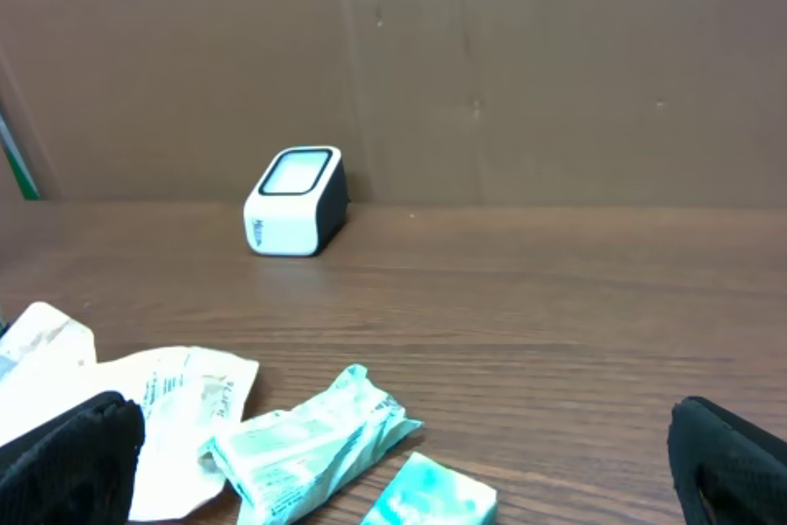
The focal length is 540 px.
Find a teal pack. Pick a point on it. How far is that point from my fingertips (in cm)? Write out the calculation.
Where the fingertips would meet: pixel (413, 422), depth: about 9.5 cm
Teal pack: pixel (432, 494), depth: about 26.3 cm
Forward = object depth - fingertip depth = 26.3 - 9.5 = 16.8 cm
Right of the fingertips: about 0.9 cm
Down from the fingertips: about 9.8 cm
Distance = sqrt(forward^2 + right^2 + down^2) = sqrt(16.8^2 + 0.9^2 + 9.8^2) = 19.5 cm
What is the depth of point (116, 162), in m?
0.861
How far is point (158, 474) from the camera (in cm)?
29.9
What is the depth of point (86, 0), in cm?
73.9
